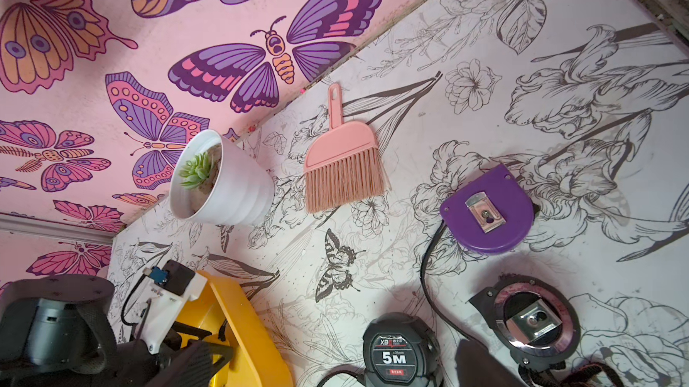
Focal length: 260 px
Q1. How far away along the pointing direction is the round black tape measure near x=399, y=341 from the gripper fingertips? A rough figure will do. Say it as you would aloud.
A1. four inches

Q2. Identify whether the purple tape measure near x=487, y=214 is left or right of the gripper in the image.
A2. right

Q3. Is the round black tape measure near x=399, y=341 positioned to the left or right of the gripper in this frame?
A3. right

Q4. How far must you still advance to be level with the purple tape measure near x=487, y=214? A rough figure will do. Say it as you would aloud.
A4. six inches

